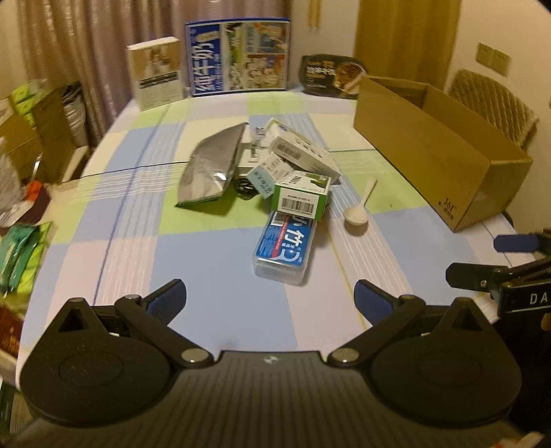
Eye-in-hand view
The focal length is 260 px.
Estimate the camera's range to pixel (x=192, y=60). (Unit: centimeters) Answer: approximately 57.4 centimetres
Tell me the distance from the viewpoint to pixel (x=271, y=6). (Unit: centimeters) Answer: approximately 112.8 centimetres
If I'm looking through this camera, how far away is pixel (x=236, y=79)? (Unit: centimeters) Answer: approximately 64.5 centimetres
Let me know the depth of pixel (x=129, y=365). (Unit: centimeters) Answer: approximately 5.0 centimetres
